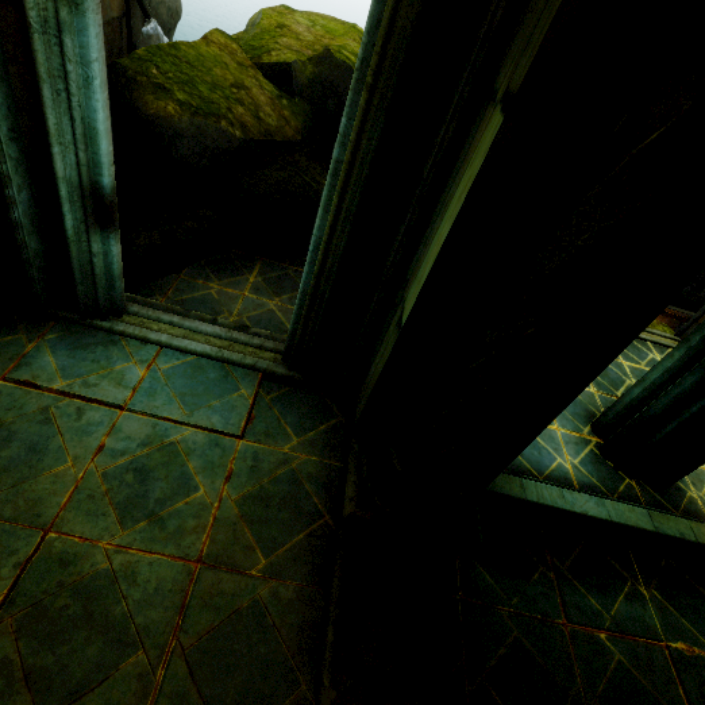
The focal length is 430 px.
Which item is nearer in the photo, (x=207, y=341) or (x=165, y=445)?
(x=165, y=445)

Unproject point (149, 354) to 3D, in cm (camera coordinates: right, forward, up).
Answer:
(-210, 443, -1)

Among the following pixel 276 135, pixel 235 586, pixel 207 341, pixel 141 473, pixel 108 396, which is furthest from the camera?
pixel 276 135

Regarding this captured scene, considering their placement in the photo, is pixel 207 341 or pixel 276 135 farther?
pixel 276 135

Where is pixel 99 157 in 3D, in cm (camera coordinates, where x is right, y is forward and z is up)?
(-207, 340, 160)

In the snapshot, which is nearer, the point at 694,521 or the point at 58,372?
the point at 58,372

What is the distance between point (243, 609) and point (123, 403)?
207 cm

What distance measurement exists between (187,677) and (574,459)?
5.07m

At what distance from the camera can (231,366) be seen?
182 inches

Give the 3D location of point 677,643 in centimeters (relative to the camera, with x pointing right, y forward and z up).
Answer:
(341, 481, -305)

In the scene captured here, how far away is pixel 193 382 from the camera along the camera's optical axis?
4.35m

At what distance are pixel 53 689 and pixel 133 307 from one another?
333 cm

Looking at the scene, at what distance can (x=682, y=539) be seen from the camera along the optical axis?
5.31m

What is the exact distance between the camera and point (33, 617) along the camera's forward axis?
2.84 meters

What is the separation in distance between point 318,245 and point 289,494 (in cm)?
222

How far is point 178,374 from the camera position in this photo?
437 centimetres

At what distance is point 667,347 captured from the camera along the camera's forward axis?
8746 mm

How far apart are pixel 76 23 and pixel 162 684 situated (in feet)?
14.2

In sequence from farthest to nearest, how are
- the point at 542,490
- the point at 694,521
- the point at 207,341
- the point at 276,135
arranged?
the point at 276,135 > the point at 694,521 > the point at 542,490 > the point at 207,341

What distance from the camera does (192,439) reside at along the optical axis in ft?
13.1

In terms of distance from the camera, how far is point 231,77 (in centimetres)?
676

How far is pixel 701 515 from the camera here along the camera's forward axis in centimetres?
585

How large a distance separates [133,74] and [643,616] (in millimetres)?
9009
